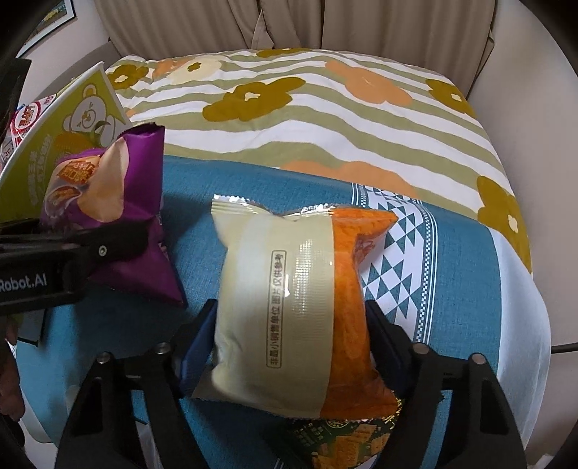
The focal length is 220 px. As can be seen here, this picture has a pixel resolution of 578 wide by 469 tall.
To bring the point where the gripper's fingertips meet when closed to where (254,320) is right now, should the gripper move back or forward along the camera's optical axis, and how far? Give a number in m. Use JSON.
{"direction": "back", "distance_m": 0.045}

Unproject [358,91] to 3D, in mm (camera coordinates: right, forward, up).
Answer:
(215, 543, 482)

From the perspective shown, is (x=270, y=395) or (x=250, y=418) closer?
(x=270, y=395)

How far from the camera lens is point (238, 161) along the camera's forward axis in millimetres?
430

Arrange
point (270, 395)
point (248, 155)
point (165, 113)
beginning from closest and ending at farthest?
1. point (270, 395)
2. point (248, 155)
3. point (165, 113)

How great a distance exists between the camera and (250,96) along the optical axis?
54.4 cm

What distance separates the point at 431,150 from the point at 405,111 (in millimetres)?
188

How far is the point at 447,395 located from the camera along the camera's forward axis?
0.099 m

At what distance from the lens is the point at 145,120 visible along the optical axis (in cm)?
58.0

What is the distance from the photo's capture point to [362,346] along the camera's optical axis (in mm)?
83

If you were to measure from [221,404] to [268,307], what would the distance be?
3.43 inches

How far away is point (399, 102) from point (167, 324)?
0.804m

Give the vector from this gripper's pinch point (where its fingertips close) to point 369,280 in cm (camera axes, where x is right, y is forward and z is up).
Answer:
(5.3, 1.2, 1.4)

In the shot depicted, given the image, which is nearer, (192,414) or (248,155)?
(192,414)

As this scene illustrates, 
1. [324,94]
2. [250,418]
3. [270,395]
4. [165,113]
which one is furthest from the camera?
[165,113]

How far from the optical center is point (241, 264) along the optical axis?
3.63 inches

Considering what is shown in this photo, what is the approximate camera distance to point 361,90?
0.550 meters

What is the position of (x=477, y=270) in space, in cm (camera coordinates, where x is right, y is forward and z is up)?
(15.7, 13.6, -2.0)

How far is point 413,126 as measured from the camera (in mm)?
496

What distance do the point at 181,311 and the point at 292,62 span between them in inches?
36.41

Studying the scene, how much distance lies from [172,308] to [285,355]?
0.324ft

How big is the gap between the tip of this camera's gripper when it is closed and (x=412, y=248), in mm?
99

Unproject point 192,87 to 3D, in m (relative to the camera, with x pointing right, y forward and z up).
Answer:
(-0.383, 0.646, 0.629)

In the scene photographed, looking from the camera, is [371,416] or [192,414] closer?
[371,416]

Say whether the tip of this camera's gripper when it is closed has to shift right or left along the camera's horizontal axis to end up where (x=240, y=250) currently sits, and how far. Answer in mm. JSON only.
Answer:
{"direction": "left", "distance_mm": 23}

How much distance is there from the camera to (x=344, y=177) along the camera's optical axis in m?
0.385

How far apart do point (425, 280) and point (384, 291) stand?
0.115ft
